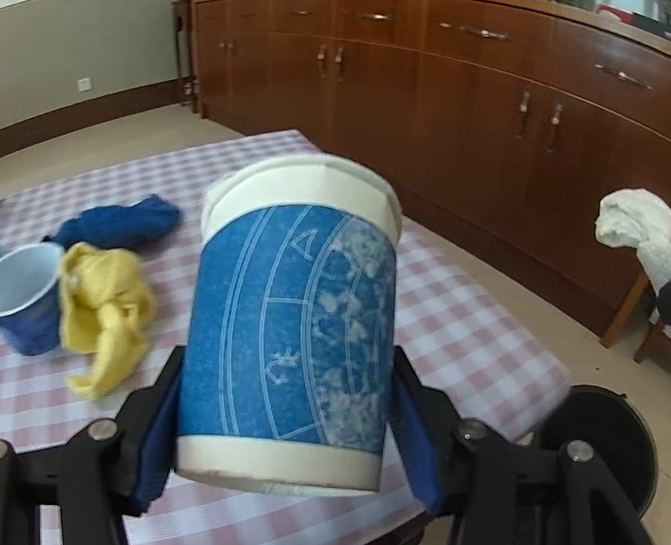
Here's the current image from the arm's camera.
farther item, the surface at (60, 364) vs the surface at (173, 460): surface at (60, 364)
the surface at (136, 164) range from camera (inches): 18.9
the surface at (73, 203) depth from viewpoint (inches): 15.5
distance from camera to the surface at (451, 71) (inches): 36.5
the surface at (378, 141) camera depth (inches): 48.9
measured depth of the surface at (501, 377) (inches): 9.4
Euclidean the surface at (501, 377)–the surface at (451, 71) (inches): 37.2
3D distance between the surface at (136, 164) and the surface at (378, 141) (inches): 36.1
